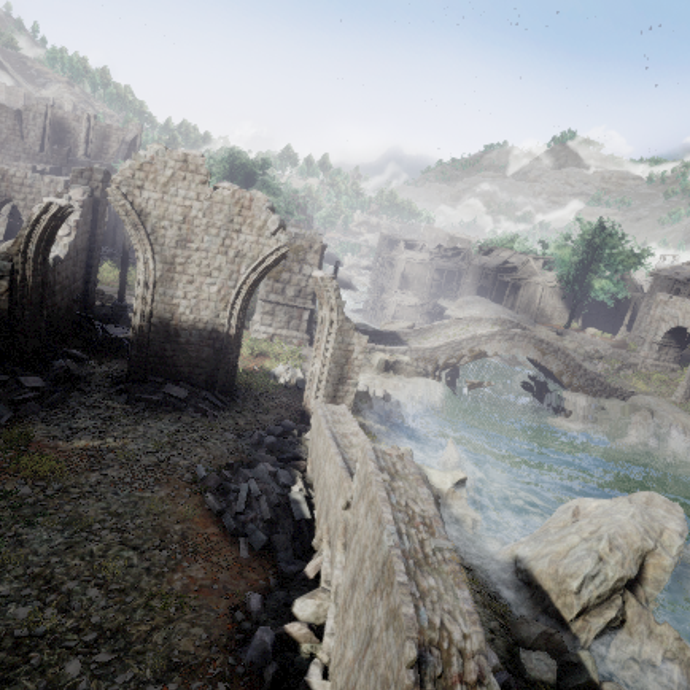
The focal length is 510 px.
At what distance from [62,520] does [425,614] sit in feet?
25.1

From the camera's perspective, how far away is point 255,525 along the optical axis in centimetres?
1077

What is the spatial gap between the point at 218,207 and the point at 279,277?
11.4 meters

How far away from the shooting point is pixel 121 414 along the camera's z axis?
14940 mm

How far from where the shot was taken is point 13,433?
12.5m

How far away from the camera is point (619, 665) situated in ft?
37.3

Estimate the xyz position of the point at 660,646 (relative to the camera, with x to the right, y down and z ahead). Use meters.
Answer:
(7.16, 6.81, 11.28)

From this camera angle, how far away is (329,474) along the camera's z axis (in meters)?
10.3

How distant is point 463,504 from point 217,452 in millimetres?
8108

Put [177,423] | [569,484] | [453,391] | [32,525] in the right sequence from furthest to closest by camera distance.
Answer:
[453,391]
[569,484]
[177,423]
[32,525]

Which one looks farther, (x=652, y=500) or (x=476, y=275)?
(x=476, y=275)

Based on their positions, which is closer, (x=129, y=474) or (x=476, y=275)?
(x=129, y=474)

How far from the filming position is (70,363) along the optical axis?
1724 cm

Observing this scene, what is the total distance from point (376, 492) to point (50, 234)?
13.5 meters

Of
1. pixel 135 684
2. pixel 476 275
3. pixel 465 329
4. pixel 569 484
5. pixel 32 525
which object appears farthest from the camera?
pixel 476 275

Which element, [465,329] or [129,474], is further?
[465,329]

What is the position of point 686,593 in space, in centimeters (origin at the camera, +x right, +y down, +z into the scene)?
(1101, 801, 1597)

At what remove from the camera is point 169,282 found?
16.2 m

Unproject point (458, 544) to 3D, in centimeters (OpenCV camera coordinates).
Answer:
(323, 561, 1426)

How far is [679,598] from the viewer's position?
16.1m

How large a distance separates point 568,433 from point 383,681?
2844 cm

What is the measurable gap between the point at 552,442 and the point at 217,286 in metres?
21.2

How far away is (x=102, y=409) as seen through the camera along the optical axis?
49.4ft
